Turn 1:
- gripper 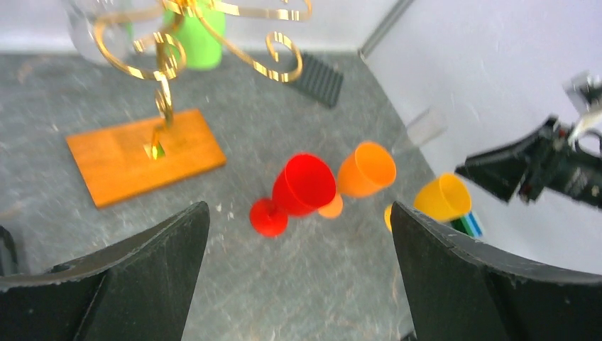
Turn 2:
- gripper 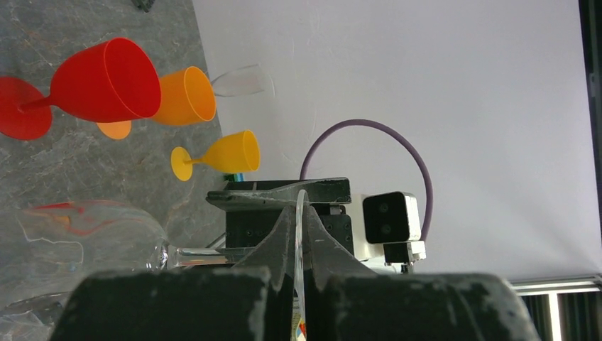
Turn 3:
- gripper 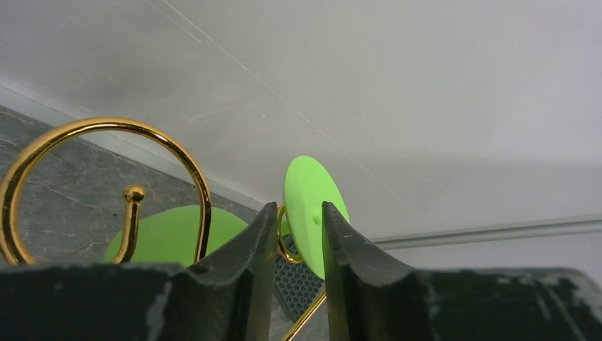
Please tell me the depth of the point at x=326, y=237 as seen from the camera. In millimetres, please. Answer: 110 mm
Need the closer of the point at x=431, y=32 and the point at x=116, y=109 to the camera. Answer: the point at x=431, y=32
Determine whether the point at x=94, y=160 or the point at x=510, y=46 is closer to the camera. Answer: the point at x=510, y=46
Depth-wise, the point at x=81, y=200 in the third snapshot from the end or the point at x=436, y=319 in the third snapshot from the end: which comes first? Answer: the point at x=436, y=319 in the third snapshot from the end
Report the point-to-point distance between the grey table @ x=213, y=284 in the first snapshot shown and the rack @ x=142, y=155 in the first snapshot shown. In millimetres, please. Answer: 235 mm
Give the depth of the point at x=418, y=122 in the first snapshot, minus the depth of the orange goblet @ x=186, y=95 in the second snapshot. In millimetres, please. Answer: 181 mm
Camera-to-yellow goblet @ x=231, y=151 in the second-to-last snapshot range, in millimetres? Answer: 600 mm
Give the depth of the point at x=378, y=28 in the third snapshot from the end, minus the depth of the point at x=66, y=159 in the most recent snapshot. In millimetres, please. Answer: 558 mm
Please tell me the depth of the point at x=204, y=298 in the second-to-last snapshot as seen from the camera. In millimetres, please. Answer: 32 mm
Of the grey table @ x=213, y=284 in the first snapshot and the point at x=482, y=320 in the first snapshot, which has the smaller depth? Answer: the point at x=482, y=320 in the first snapshot
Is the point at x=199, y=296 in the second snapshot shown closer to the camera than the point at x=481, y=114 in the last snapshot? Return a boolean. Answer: true
